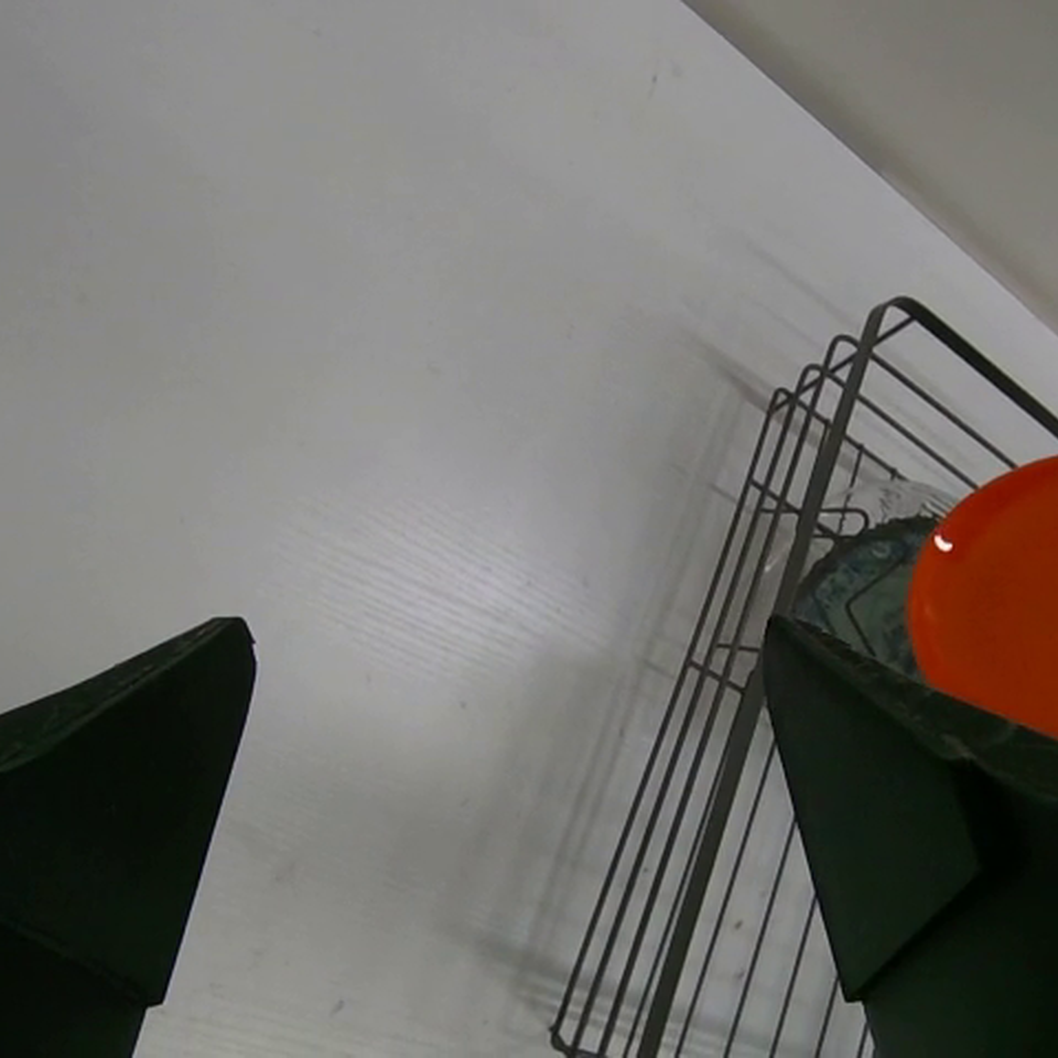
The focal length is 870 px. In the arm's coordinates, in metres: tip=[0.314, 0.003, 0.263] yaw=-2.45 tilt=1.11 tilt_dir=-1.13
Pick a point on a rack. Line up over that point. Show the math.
Rack: at (688, 913)
Going straight down, the gripper lands at: (258, 665)
Offset right in the picture ~ 0.158 m
Offset up in the picture ~ -0.100 m
Picture right, in the arm's axes = (cos(yaw), sin(yaw)) = (cos(-2.45), sin(-2.45)) = (-0.770, -0.638)
Picture up, in the arm's axes = (-sin(yaw), cos(yaw)) = (0.638, -0.770)
Move = offset right * picture right + offset up * picture up = 0.158 * (-0.770, -0.638) + (-0.100) * (0.638, -0.770) = (-0.185, -0.024) m
Goal = tip + move = (0.314, 0.003) + (-0.185, -0.024) = (0.129, -0.021) m
Distance to move = sqrt((-0.185)**2 + (-0.024)**2) = 0.187 m
Already lined up (within 0.02 m)? 0.187 >= 0.02, so no
